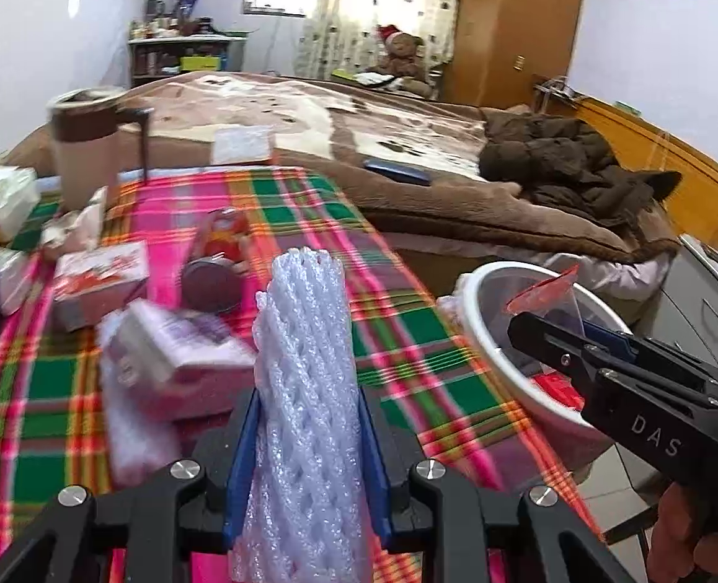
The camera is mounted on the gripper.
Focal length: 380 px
which of the spot at column 596, row 194 and the spot at column 63, row 325 does the camera see from farther away
a: the spot at column 63, row 325
b: the spot at column 596, row 194

b

Okay, the spot at column 178, row 2 versus the spot at column 543, row 205: which one's closer to the camera?
a: the spot at column 178, row 2
b: the spot at column 543, row 205

b

Do you think the spot at column 82, row 51 or the spot at column 277, row 106 is closer to the camera?
a: the spot at column 82, row 51
b: the spot at column 277, row 106

b

Say the depth of the spot at column 490, row 82.
a: 142.2 inches
b: 289.5 inches
c: 69.9 inches

c

